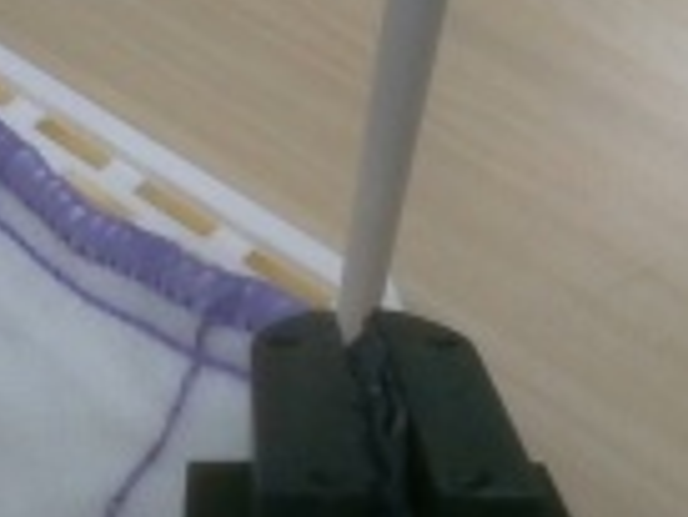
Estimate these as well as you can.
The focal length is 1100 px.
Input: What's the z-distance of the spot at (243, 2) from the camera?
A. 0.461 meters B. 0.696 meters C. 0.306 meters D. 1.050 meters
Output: C
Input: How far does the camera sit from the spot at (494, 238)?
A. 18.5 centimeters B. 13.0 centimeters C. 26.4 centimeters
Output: C
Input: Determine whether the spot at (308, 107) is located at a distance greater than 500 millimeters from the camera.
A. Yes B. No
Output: B
